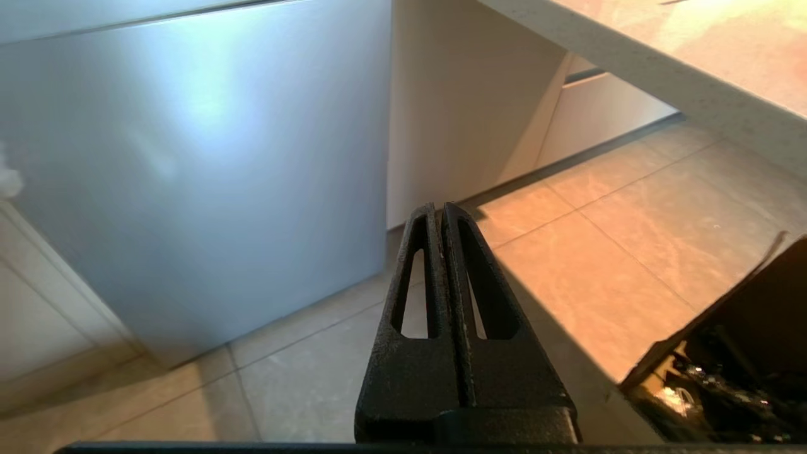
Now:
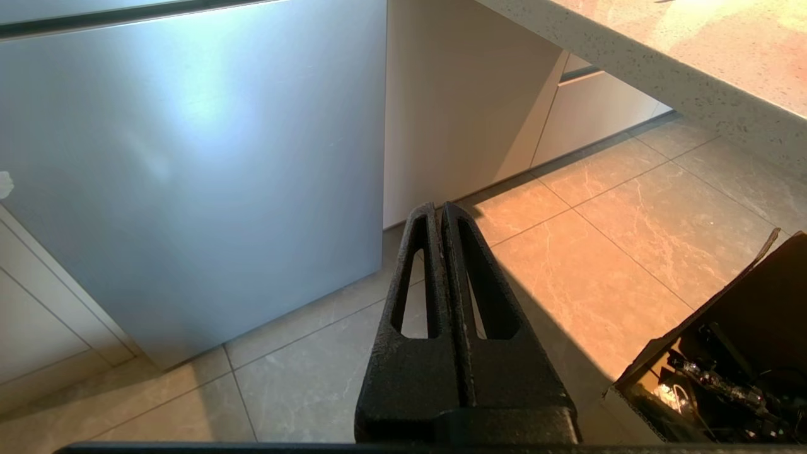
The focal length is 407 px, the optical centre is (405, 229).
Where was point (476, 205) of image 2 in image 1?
[480, 207]
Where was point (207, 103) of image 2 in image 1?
[212, 103]
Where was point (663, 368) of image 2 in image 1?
[668, 371]
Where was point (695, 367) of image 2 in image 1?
[700, 370]
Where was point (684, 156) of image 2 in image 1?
[689, 158]
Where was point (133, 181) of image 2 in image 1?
[139, 180]
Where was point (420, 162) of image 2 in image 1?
[424, 164]
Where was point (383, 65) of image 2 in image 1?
[388, 66]
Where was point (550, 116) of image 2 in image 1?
[554, 118]
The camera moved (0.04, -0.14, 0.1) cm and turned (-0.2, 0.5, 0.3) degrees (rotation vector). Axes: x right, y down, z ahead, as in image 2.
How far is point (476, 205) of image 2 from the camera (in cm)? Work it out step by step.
In image 1: (480, 207)
Lens distortion: small
Without the rotation = (480, 207) rotated by (0.2, -0.5, -0.3) degrees = (476, 205)
Disparity in x = 476 - 476 = 0 px, too small to triangulate
Estimated depth ≈ 136.4 cm
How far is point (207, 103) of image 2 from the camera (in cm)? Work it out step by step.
In image 1: (212, 103)
Lens distortion: small
Without the rotation = (212, 103) rotated by (0.2, -0.5, -0.3) degrees = (207, 102)
Disparity in y = 102 - 103 = -1 px, too small to triangulate
Estimated depth ≈ 59.3 cm
